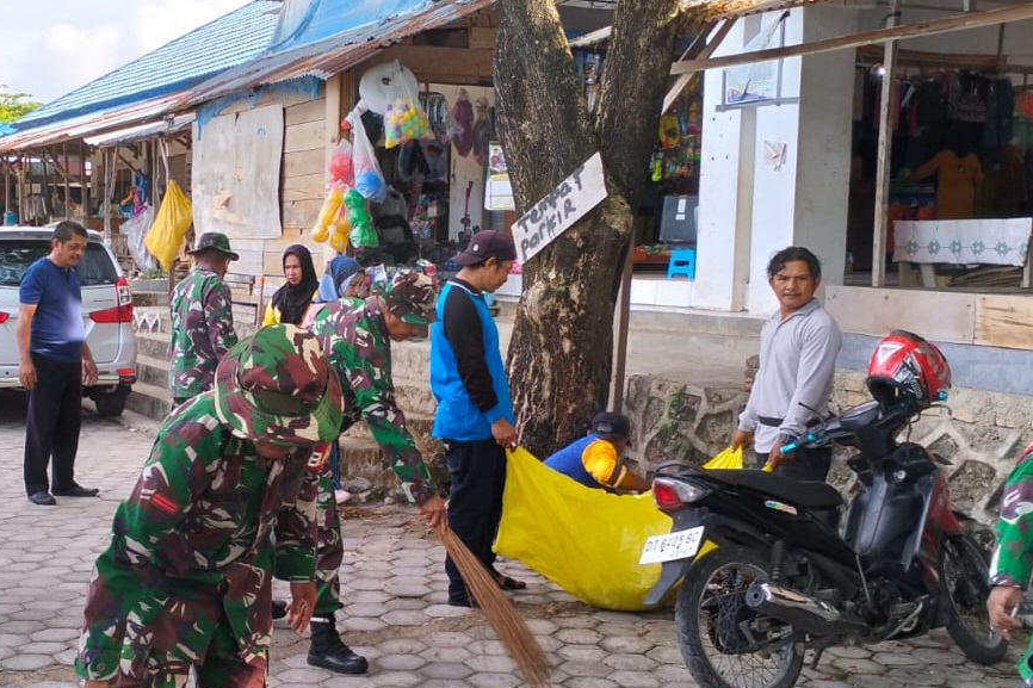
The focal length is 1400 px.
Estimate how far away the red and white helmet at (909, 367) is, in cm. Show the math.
Opposite edges: (866, 371), (951, 371)
Actual size ≈ 30.1 cm
Size in the image = 951 - 866 = 85 px
Distance = focal length × actual size / size in the image = 1400 × 30.1 / 85 = 495.8 cm
